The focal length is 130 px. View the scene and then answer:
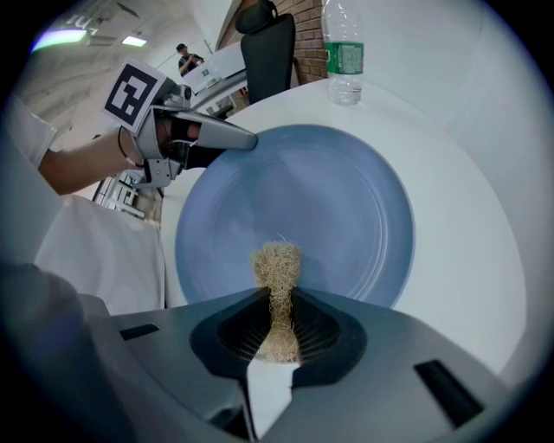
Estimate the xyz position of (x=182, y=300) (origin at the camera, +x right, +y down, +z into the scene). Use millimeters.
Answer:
(-146, 115, 150)

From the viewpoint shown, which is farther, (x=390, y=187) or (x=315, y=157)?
(x=315, y=157)

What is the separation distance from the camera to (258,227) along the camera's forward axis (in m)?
0.149

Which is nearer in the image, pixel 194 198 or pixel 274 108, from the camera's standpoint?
pixel 194 198

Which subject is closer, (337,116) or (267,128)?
(337,116)

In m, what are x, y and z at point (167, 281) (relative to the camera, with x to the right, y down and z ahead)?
(-0.187, 0.097, 0.165)

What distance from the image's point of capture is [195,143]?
11.7cm

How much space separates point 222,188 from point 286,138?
0.112 meters

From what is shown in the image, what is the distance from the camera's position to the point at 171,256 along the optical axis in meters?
0.177

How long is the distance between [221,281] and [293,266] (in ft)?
0.298

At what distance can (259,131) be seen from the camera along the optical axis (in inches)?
8.49

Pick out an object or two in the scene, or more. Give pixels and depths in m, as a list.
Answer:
- sponge (277, 267): 0.101 m

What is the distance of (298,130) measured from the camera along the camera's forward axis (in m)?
0.147

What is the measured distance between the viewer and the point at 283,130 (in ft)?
0.497

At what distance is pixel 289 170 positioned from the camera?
0.160 m

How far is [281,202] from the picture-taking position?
151mm

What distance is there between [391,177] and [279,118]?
0.735 feet

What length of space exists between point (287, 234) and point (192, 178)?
0.731 ft
